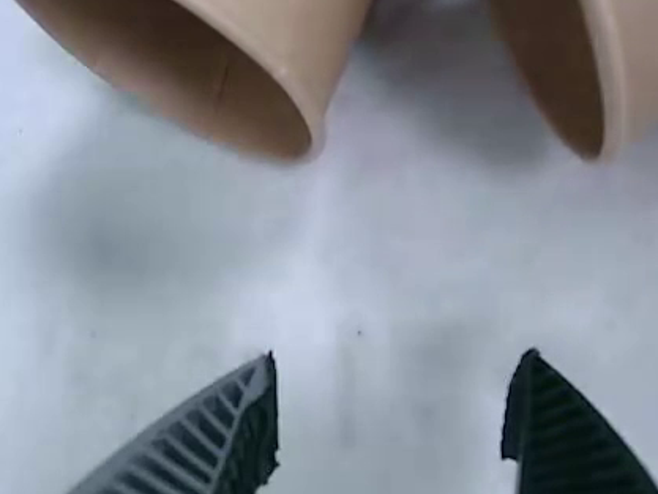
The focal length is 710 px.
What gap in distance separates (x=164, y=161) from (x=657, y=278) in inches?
4.68

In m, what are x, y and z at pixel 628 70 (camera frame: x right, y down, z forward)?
(0.039, -0.023, 0.094)

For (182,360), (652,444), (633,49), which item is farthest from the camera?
(182,360)

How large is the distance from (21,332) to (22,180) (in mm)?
43

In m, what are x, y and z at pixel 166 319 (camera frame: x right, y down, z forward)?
(-0.040, 0.018, 0.174)

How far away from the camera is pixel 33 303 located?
0.19 m

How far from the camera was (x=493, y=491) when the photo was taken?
141 millimetres

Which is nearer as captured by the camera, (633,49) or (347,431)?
(633,49)

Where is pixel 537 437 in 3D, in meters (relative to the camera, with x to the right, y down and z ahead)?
(0.030, 0.028, 0.104)

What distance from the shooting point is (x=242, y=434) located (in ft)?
0.35

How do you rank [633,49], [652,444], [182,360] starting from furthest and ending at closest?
[182,360]
[652,444]
[633,49]

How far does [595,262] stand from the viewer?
0.14 meters

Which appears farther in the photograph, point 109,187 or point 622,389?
point 109,187

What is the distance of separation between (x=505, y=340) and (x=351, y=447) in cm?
4.0

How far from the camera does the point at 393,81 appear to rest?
169 millimetres

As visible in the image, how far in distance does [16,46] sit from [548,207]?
0.16 m

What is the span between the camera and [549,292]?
0.15 m

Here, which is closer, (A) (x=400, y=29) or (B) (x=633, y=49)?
(B) (x=633, y=49)

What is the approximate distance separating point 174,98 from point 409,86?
55 millimetres

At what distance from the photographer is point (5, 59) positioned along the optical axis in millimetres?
212

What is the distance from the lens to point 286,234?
16.8cm

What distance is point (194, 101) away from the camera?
16.9cm
